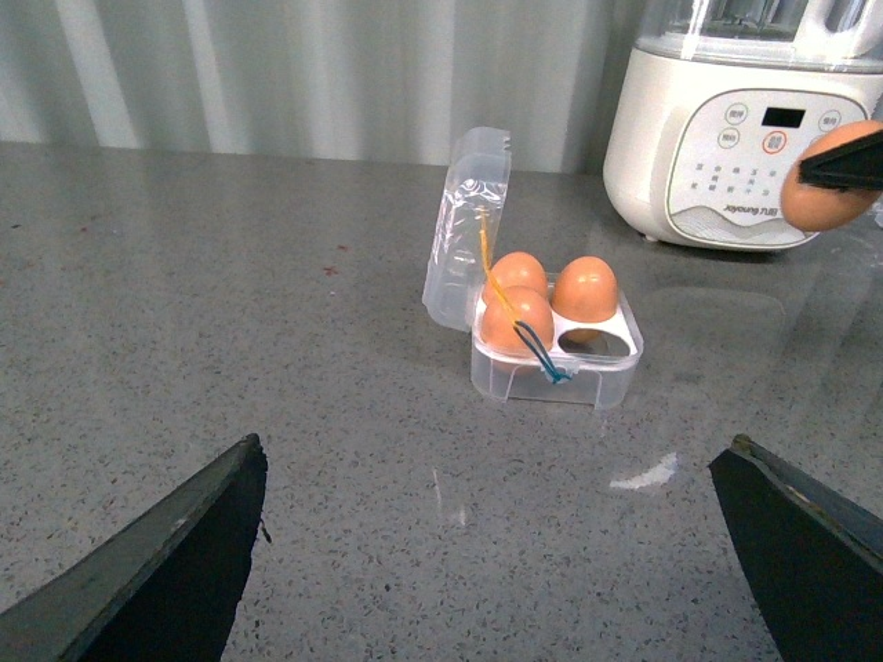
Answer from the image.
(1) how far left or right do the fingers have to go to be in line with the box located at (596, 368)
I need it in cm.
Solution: right 8 centimetres
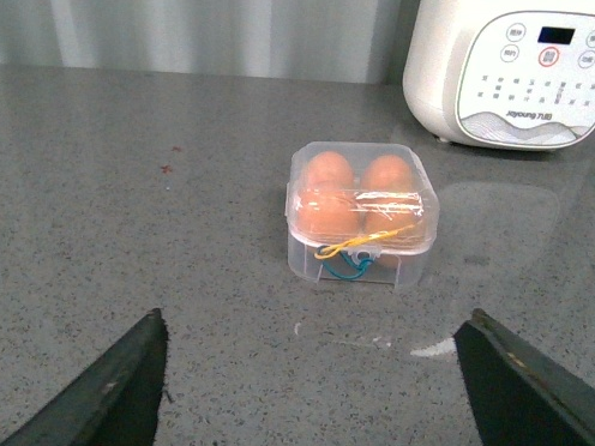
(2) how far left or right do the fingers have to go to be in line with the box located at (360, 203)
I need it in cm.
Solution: right 5 centimetres
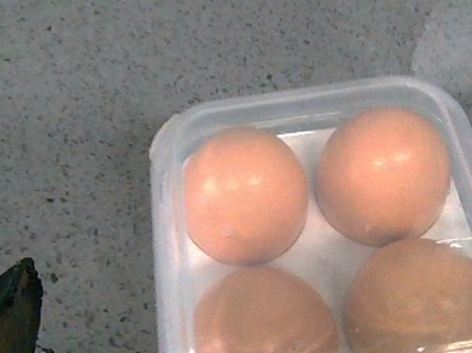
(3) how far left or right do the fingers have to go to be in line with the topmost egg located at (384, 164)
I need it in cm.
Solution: right 4 centimetres
